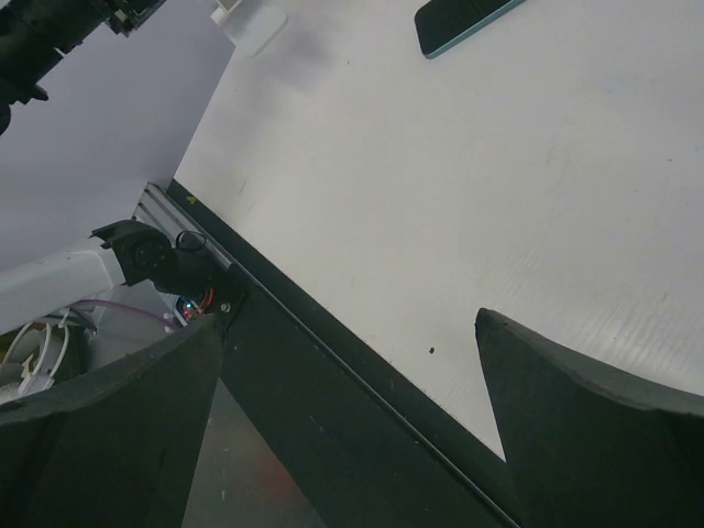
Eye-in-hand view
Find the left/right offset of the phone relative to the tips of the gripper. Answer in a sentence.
The lateral offset of the phone from the gripper fingertips is 10.0 cm right.
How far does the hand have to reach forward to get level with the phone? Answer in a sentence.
The fingertips would draw even with the phone after a forward move of 41.4 cm.
